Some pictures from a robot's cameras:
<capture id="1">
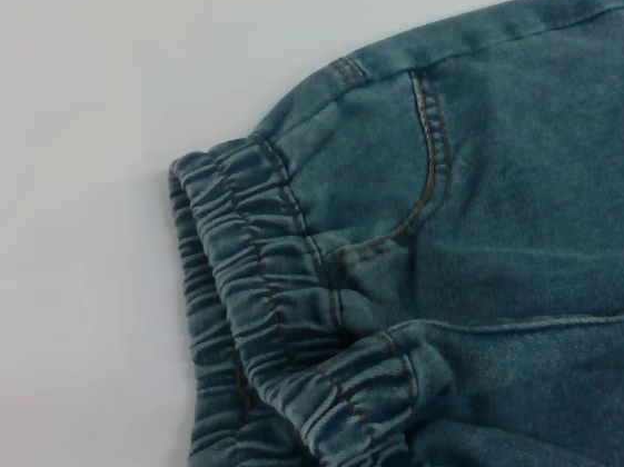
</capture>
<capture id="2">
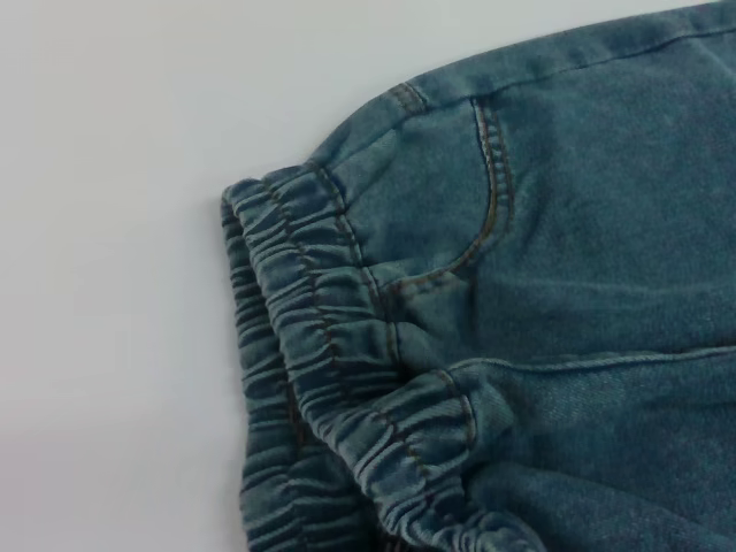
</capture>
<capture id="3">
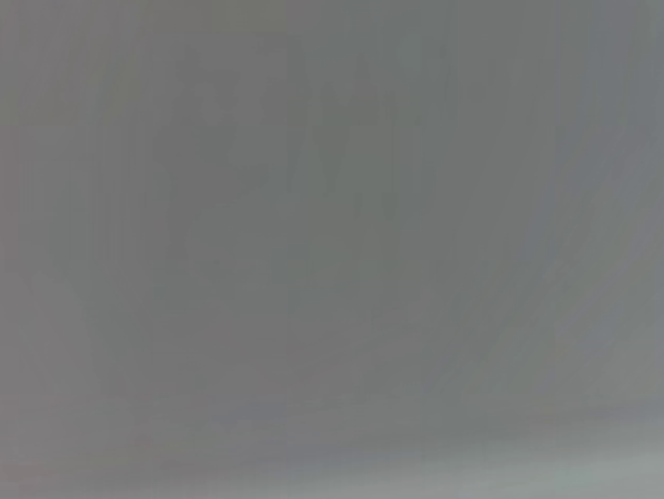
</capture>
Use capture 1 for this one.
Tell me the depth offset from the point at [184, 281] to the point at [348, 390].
Approximately -50 millimeters
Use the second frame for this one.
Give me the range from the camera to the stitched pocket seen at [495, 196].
Approximately 308 millimeters
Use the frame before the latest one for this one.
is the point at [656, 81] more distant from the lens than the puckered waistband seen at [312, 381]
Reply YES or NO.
YES
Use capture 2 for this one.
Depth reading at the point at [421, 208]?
Approximately 302 millimeters
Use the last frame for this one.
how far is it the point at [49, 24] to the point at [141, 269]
Approximately 79 millimeters
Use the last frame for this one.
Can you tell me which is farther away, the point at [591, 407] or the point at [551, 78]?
The point at [591, 407]
